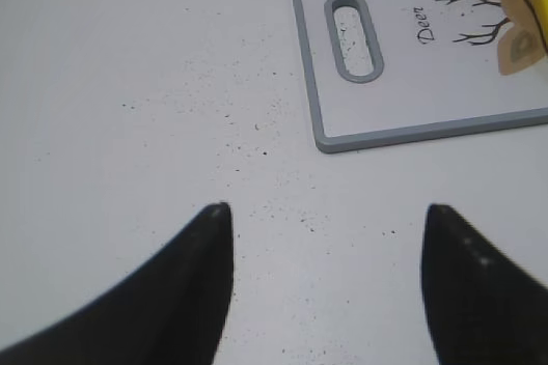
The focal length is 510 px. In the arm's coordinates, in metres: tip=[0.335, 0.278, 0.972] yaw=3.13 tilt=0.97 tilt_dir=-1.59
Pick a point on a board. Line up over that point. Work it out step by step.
Board: at (399, 96)
Spot straight below the gripper: below the image
Offset right in the image: about 0.063 m
Offset up in the image: about 0.202 m
Image right, in the arm's axes = (cos(yaw), sin(yaw)) = (cos(3.13), sin(3.13)) = (-1.000, 0.012)
Image up, in the arm's axes = (-sin(yaw), cos(yaw)) = (-0.012, -1.000)
Move = offset right * image right + offset up * image up = 0.063 * (-1.000, 0.012) + 0.202 * (-0.012, -1.000) = (-0.065, -0.201) m
Goal = tip + move = (0.335, 0.278) + (-0.065, -0.201) = (0.270, 0.077) m
Distance to move = sqrt((-0.065)^2 + (-0.201)^2) = 0.211 m
Already lined up (within 0.02 m)? 0.211 >= 0.02, so no
